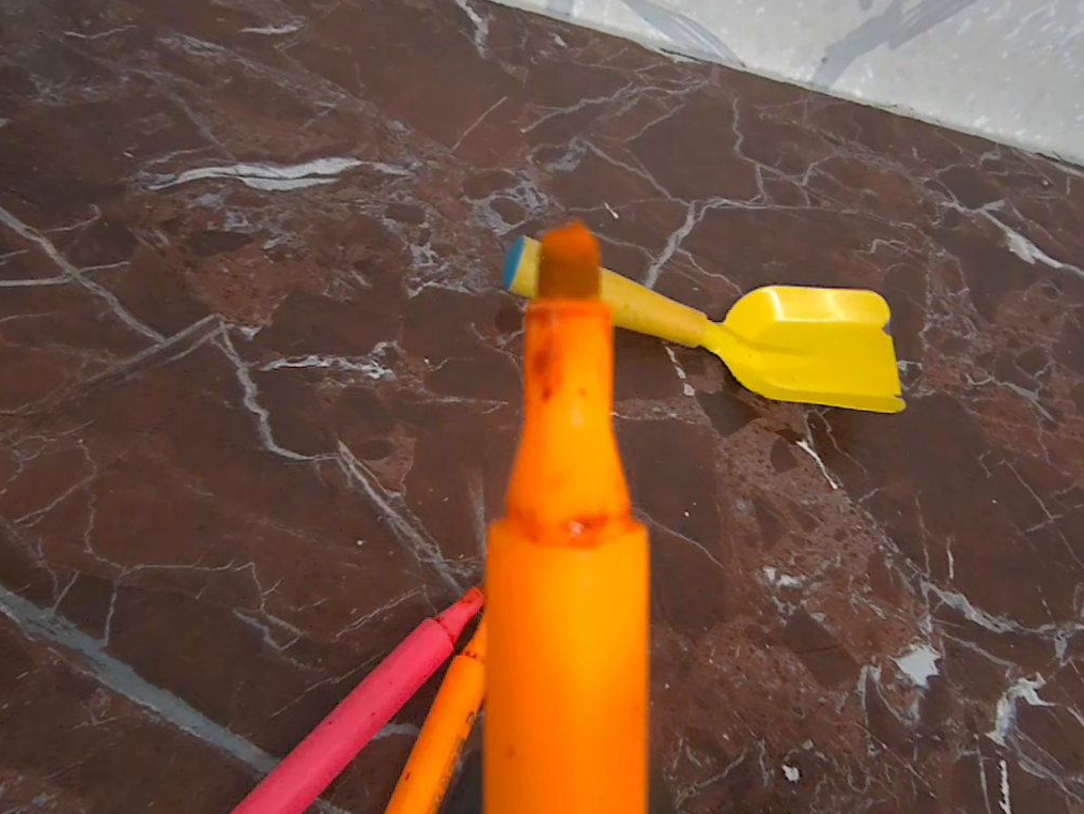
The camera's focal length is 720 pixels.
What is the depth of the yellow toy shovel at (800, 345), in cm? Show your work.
Real span ≈ 13.0 cm
Edges: (643, 333), (894, 353)
Span in pixels = √((894 − 643)² + (353 − 333)²) = 252 px
Distance from the camera = focal length × real span / span in pixels = 720 × 13.0 / 252 = 37.1 cm
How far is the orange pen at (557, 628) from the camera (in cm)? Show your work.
Real span ≈ 1.4 cm
Edges: (491, 628), (648, 628)
Span in pixels = 648 − 491 = 157 px
Distance from the camera = focal length × real span / span in pixels = 720 × 1.4 / 157 = 6.4 cm
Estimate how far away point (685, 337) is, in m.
0.356
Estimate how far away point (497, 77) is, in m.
0.444
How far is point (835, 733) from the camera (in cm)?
28.6
